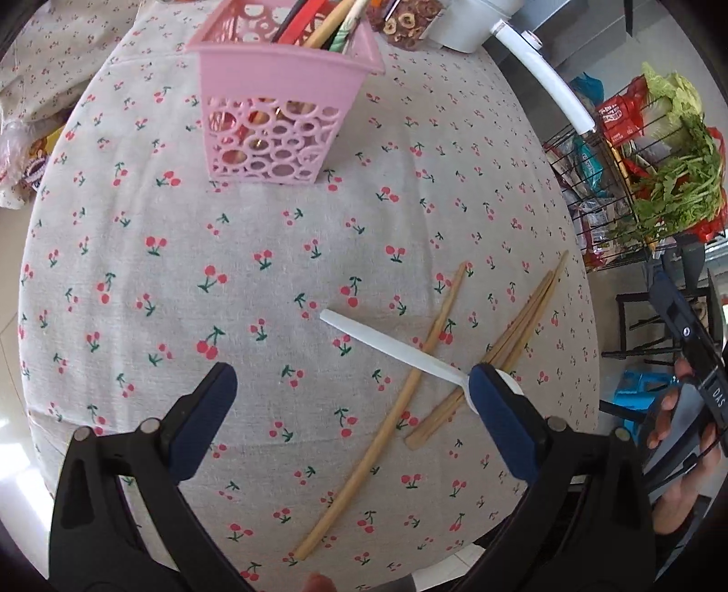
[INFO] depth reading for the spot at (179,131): 147 millimeters
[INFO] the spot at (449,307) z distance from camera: 189 millimeters
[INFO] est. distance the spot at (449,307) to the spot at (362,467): 122 millimeters
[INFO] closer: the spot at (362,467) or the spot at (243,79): The spot at (243,79)
